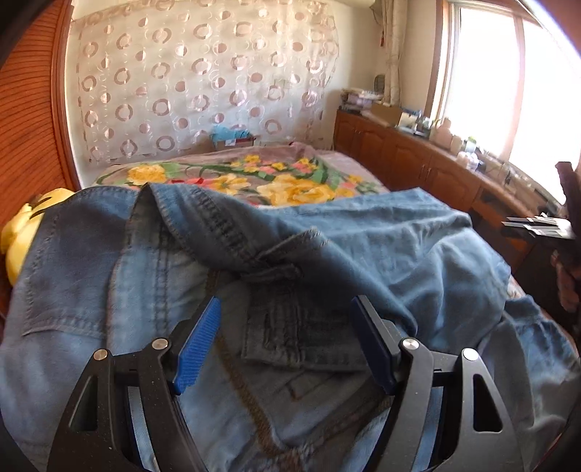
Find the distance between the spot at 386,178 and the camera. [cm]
152.5 centimeters
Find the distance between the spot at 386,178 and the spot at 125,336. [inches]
69.1 inches
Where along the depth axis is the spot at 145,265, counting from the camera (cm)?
12.5 centimeters
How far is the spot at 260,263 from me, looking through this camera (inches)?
5.8 inches
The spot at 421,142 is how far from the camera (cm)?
115.3 centimeters
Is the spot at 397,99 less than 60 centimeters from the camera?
No
